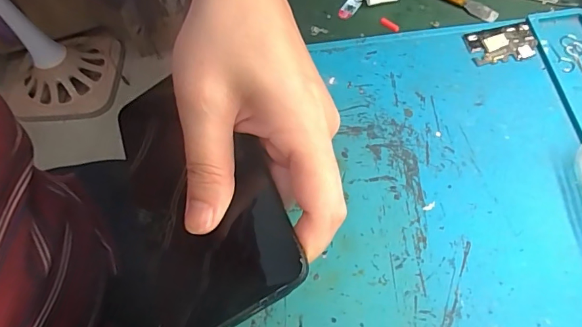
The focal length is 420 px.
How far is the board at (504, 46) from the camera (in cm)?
27.3
